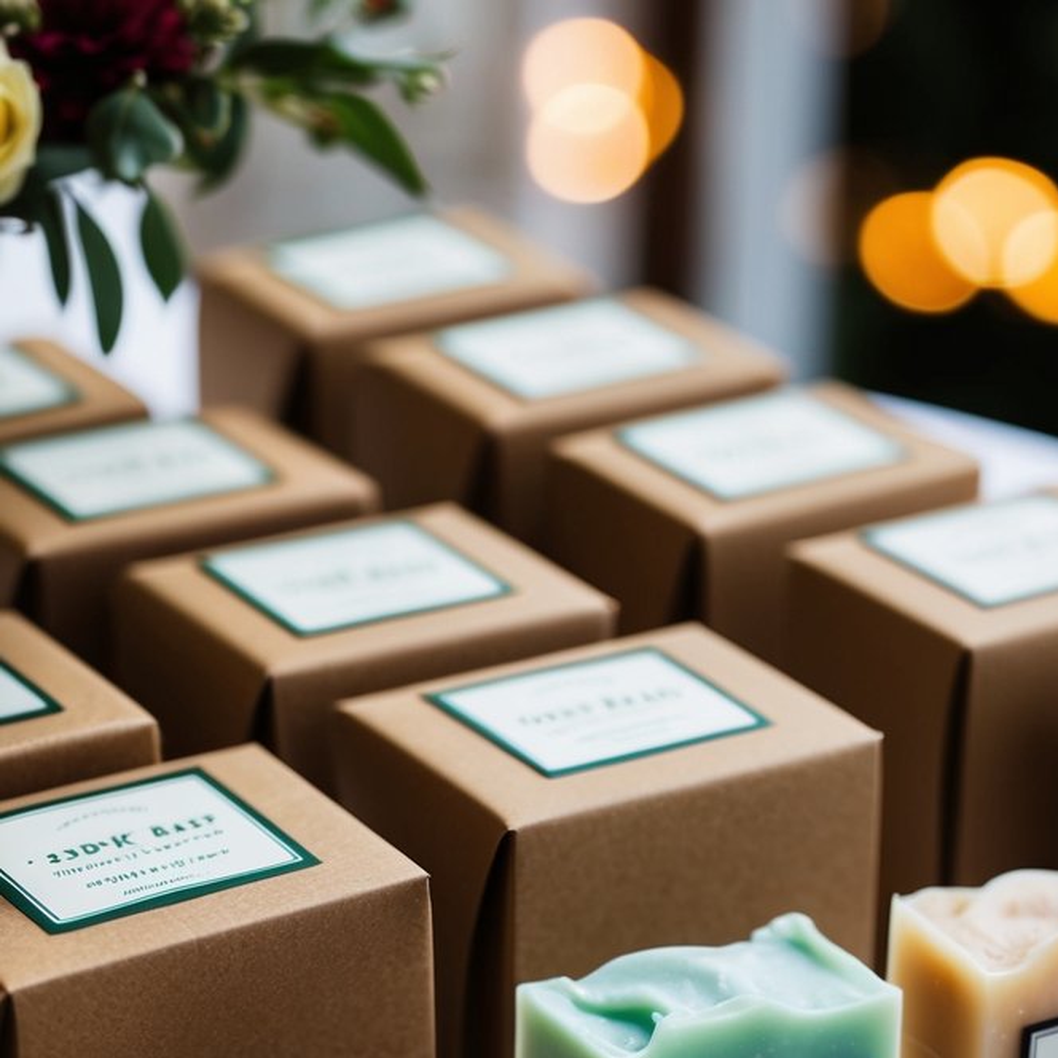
**How far does the brown kraft paper box at (611, 819) sit from the spot at pixel (126, 556)? Use a full sentence.**
The distance separating the spot at pixel (126, 556) and the brown kraft paper box at (611, 819) is roughly 16.9 centimetres.

**I need to know if the brown kraft paper box at (611, 819) is closer than 30 centimetres to the camera. True or false?**
False.

**i need the depth for the spot at pixel (811, 834)
Use a full sentence.**
The range from the camera to the spot at pixel (811, 834) is 82.3 centimetres.

**Which of the spot at pixel (126, 556) and the spot at pixel (279, 952) is the camera farther from? Use a full sentence.**
Between the spot at pixel (126, 556) and the spot at pixel (279, 952), the more distant from the lens is the spot at pixel (126, 556).

**Find the real distance, not the image one, between the spot at pixel (279, 952) and the spot at pixel (596, 717). Use a full sentence.**
The distance from the spot at pixel (279, 952) to the spot at pixel (596, 717) is 10.3 centimetres.

**Estimate depth: the spot at pixel (596, 717). Use a full sentence.**
The photo places the spot at pixel (596, 717) at a depth of 82.2 centimetres.

